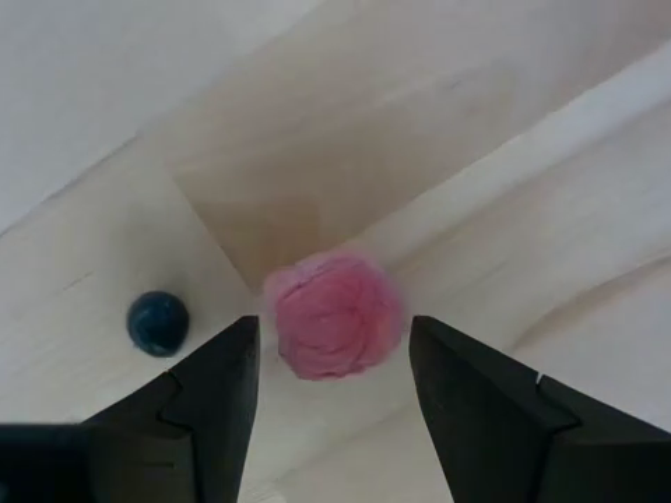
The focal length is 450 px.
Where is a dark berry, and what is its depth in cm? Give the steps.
Position in the image: (157, 322)
Edge pixels: (157, 291), (157, 356)
Apparent size = 356 - 291 = 65 px
Real size ≈ 1.7 cm
Distance = focal length · real size / apparent size = 450 · 1.7 / 65 = 11.8 cm
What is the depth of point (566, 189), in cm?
11.0
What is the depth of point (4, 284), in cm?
11.4
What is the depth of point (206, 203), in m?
0.11
